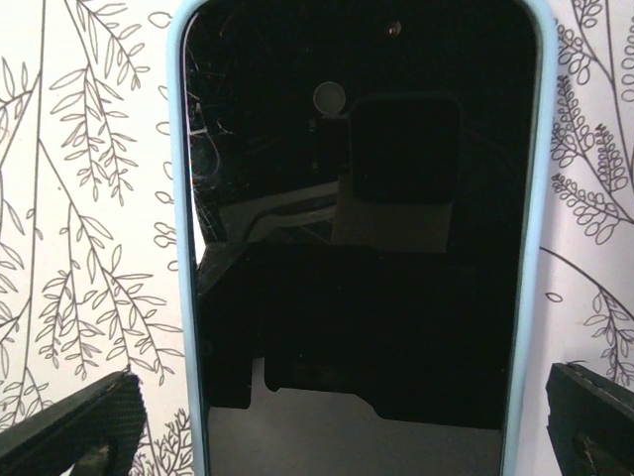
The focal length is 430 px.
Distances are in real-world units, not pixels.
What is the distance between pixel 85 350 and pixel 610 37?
0.477 ft

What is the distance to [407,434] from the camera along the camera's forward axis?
0.103m

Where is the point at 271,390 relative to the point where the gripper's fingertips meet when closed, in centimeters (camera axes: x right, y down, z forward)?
(-1.8, 0.2, 1.0)

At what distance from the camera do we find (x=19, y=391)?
0.122 meters

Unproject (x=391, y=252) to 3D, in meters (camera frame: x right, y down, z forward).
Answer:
(0.017, 0.003, 0.094)

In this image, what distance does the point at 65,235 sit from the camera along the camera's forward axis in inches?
4.34

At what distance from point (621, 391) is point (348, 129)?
0.072m

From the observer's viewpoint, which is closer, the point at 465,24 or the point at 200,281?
the point at 465,24

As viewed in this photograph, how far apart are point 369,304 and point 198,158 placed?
1.99 inches

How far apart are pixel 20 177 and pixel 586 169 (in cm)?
13.4

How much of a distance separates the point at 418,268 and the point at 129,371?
0.267ft

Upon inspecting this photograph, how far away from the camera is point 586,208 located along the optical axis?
0.300ft

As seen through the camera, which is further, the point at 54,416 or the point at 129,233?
the point at 129,233

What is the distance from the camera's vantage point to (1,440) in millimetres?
66

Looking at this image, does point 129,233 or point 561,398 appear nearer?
point 561,398

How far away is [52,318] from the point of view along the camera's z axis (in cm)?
11.6

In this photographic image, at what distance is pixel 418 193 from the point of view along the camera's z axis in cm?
9.0

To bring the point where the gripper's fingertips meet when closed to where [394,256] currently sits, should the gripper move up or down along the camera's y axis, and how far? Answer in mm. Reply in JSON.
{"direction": "up", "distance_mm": 31}

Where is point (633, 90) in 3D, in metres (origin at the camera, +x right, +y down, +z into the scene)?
(0.067, -0.031, 0.085)

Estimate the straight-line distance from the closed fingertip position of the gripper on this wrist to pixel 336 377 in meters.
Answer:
0.007

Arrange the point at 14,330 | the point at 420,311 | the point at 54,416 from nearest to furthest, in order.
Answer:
1. the point at 54,416
2. the point at 420,311
3. the point at 14,330

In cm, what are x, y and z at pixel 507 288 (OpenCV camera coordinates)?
(4.2, 1.1, 9.2)

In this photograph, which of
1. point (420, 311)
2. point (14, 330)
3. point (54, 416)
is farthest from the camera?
point (14, 330)

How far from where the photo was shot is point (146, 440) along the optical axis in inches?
4.70

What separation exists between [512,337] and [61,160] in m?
0.115

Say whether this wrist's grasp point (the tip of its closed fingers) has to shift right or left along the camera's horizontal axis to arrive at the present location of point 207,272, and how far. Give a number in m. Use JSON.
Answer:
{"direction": "left", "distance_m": 0.032}

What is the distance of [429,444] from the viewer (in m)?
0.103
